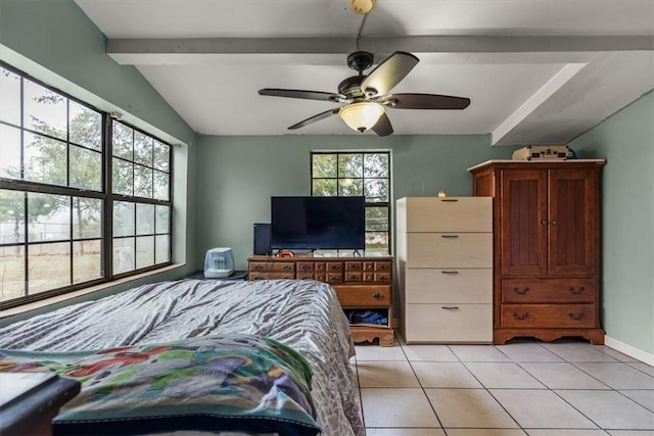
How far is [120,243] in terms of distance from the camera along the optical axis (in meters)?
2.44

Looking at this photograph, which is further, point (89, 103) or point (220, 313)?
point (89, 103)

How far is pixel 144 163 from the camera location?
278 cm

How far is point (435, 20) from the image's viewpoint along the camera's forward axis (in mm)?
1846

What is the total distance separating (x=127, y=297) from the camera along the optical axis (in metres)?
1.76

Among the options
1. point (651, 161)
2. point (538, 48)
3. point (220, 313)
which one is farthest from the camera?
point (651, 161)

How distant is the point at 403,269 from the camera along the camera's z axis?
306 centimetres

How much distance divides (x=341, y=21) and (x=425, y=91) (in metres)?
1.04

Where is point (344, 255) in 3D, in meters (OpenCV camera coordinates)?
(0.18, 0.39, 3.01)

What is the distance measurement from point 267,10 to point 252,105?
1.14 meters

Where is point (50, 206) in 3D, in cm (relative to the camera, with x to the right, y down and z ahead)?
(-173, -7, 184)

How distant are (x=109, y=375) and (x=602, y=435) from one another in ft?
8.06

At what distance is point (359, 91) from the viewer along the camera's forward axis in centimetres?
173

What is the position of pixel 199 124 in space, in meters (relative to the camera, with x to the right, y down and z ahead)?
(-1.38, -1.02, 3.21)

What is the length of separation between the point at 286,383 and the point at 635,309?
3.41m

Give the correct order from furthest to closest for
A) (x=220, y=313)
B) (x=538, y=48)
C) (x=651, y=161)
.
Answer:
(x=651, y=161) → (x=538, y=48) → (x=220, y=313)

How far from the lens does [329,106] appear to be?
9.16ft

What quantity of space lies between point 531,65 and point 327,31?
5.34 ft

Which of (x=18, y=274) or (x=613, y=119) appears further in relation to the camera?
(x=613, y=119)

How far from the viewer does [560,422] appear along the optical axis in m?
1.78

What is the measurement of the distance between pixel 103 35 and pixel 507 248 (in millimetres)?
3742

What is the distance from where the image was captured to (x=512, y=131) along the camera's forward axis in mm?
3039

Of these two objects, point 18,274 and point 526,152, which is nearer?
point 18,274
